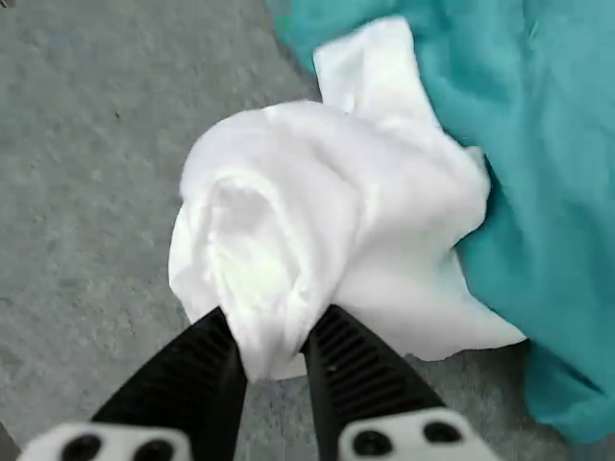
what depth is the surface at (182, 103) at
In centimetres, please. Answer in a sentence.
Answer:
The surface at (182, 103) has a depth from the camera of 23.7 cm.
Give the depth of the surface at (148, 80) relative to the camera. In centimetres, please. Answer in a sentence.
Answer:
The camera sees the surface at (148, 80) at a depth of 23.7 cm.
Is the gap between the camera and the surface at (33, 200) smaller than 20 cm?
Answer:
Nope.
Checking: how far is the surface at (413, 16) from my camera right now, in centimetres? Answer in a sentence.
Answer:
The surface at (413, 16) is at a depth of 20.2 cm.
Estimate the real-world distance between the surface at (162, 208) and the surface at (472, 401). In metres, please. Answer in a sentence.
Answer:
Taking depth into account, the surface at (162, 208) and the surface at (472, 401) are 0.196 m apart.
